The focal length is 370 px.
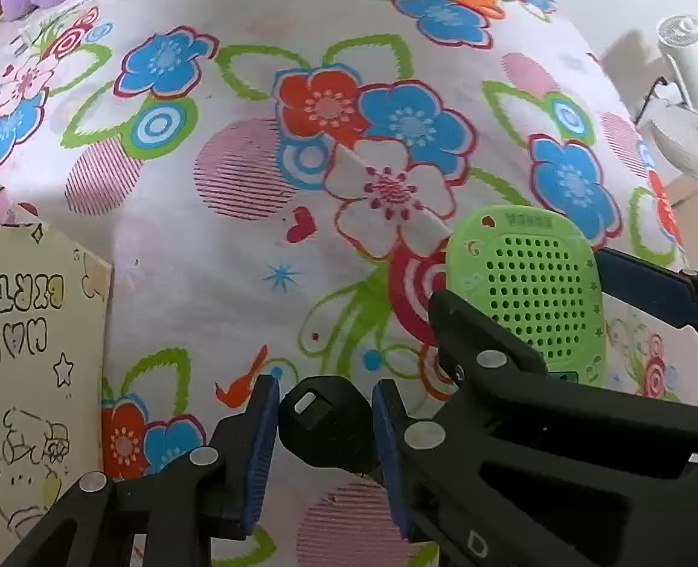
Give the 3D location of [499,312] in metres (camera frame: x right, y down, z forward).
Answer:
(0.053, 0.010, 0.124)

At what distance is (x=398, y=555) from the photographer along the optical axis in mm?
136

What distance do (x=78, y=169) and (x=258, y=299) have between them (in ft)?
0.467

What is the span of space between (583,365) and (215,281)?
0.162m

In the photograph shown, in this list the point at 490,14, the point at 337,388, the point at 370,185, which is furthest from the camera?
the point at 490,14

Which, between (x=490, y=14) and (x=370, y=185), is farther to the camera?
(x=490, y=14)

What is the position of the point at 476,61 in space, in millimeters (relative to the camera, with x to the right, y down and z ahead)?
(97, -164, 227)

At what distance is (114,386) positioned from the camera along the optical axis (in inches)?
5.61

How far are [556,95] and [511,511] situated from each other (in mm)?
293

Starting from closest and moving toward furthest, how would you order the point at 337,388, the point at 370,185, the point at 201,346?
the point at 337,388 → the point at 201,346 → the point at 370,185

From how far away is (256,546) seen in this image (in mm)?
131

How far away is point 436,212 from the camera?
185 millimetres

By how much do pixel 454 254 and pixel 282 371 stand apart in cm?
8.6

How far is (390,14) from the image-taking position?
0.234 m

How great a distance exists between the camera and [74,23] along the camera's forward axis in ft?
0.701

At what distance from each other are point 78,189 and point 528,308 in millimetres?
234

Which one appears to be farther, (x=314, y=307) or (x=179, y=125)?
(x=179, y=125)

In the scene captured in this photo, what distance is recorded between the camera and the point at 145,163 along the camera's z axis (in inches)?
6.92

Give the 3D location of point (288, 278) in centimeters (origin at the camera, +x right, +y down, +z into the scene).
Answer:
(-2.7, -0.2, 16.7)

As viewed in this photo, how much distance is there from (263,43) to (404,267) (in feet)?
0.595

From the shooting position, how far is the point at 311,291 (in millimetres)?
166

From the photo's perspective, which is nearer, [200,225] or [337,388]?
[337,388]

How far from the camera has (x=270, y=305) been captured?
162 mm
